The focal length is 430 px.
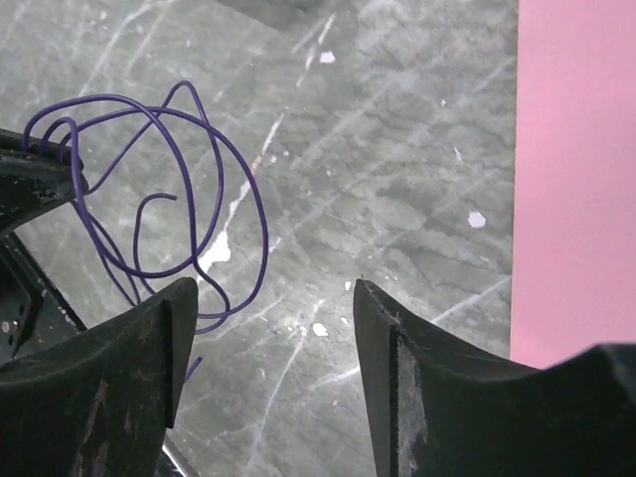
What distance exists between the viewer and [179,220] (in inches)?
10.89

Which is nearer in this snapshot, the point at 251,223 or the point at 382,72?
the point at 382,72

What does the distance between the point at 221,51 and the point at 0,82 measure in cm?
28.3

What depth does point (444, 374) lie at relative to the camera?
67mm

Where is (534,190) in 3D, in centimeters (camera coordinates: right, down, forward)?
(8.7, -1.9, 17.8)

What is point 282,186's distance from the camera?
23.8 cm

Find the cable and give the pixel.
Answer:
[160, 199]

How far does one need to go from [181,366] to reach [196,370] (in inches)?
6.13

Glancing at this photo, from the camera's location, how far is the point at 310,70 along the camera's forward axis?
0.753 ft

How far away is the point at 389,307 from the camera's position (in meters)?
0.113

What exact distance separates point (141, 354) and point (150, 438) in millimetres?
22

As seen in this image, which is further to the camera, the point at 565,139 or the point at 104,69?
the point at 104,69

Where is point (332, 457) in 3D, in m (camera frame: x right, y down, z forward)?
(0.007, 0.113, 0.224)

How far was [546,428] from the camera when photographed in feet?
0.147

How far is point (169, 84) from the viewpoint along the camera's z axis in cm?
28.1

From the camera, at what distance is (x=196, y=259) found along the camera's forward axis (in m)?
0.264

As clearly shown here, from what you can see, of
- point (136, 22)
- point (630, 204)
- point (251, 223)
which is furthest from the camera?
point (136, 22)

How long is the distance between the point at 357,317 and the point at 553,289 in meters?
0.086
